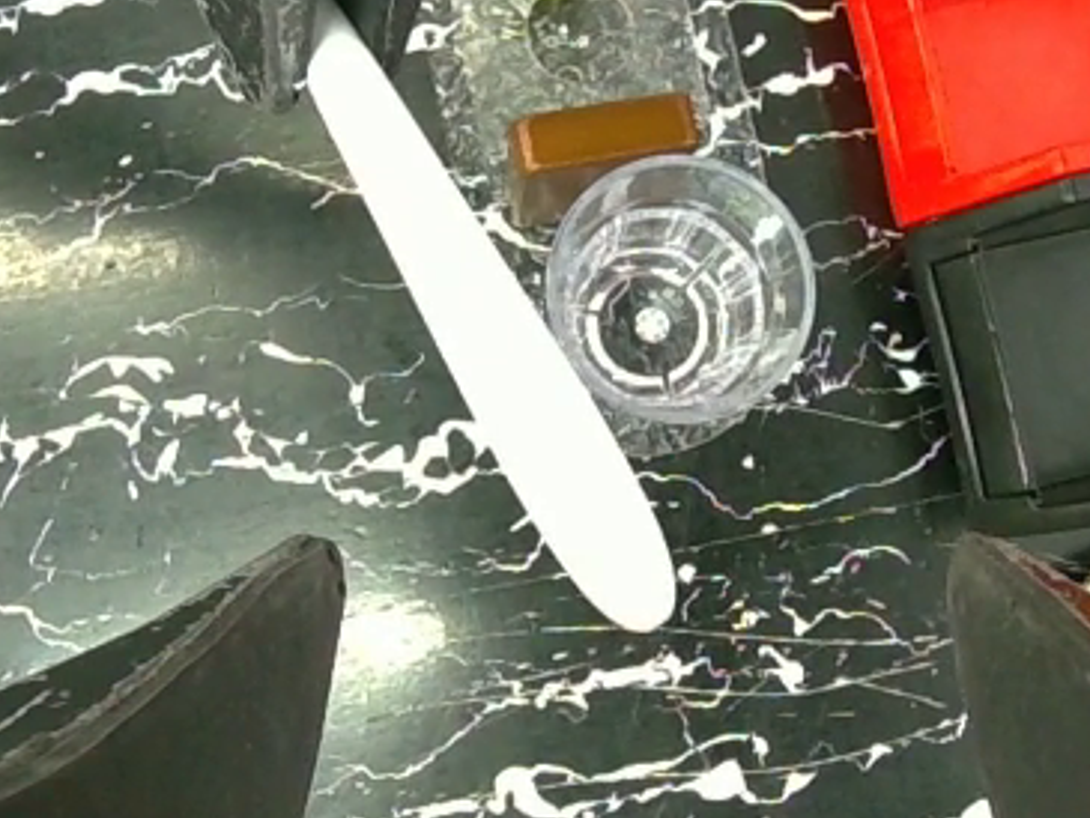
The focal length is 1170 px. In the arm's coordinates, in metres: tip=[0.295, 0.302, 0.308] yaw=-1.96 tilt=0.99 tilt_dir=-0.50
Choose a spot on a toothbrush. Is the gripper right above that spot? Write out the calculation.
Toothbrush: pixel (574, 482)
Spot straight below the gripper: (643, 570)
Offset right in the image ≈ -0.009 m
Offset up in the image ≈ 0.011 m
Image right, in the arm's axes = (cos(yaw), sin(yaw)) = (cos(-1.96), sin(-1.96)) = (-0.379, -0.925)
Image up, in the arm's axes = (-sin(yaw), cos(yaw)) = (0.925, -0.379)
Move = offset right × image right + offset up × image up = -0.009 × (-0.379, -0.925) + 0.011 × (0.925, -0.379) = (0.014, 0.004) m
Goal = tip + move = (0.295, 0.302) + (0.014, 0.004) = (0.309, 0.306) m
Distance to move = √(0.014² + 0.004²) = 0.015 m
Lined up (within 0.02 m)? 0.015 < 0.02, so yes
